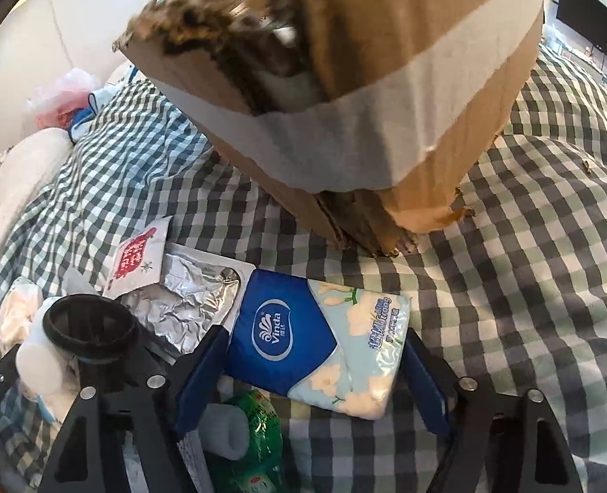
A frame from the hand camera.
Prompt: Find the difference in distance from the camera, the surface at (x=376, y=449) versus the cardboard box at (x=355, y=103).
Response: roughly 48mm

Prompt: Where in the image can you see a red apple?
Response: not in this picture

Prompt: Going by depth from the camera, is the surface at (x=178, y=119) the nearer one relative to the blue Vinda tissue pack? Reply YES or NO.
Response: NO

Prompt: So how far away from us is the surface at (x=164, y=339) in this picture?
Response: roughly 123mm

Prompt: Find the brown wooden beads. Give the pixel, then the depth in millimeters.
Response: no brown wooden beads in view

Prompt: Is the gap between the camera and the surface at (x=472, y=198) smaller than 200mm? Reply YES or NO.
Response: YES

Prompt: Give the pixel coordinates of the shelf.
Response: not in frame

